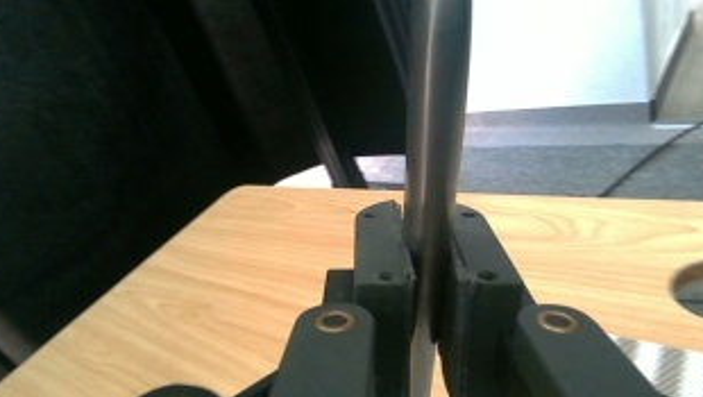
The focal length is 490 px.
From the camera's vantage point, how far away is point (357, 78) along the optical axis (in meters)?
1.438

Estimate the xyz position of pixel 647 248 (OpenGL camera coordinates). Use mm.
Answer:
(198, -33, -319)

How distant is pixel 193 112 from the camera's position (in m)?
1.417

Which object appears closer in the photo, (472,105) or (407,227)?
(407,227)

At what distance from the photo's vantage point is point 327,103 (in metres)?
1.543

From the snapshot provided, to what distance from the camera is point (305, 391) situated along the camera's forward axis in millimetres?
57

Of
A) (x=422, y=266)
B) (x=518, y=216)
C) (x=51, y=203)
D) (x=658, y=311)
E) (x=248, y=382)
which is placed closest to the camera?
(x=422, y=266)

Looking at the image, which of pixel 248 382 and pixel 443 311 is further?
pixel 248 382

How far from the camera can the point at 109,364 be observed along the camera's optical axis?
0.444 meters

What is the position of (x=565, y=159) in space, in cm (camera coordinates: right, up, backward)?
(68.7, 12.3, -155.2)

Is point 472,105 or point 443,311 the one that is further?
point 472,105

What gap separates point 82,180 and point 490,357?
4.332 feet

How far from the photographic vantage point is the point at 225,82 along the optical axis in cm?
148.1

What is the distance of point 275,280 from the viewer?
1.496 ft

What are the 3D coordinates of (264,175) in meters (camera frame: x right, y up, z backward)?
(-0.280, 0.072, -1.615)

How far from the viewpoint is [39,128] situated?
1145 millimetres

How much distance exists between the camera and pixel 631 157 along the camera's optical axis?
143.2 cm

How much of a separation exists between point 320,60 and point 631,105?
992 millimetres

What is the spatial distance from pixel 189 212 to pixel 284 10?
0.635 meters

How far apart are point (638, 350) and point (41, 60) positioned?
50.56 inches

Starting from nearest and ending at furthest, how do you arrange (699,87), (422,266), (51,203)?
1. (422,266)
2. (51,203)
3. (699,87)

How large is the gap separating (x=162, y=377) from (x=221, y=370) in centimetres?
5.8

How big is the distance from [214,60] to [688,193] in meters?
1.331
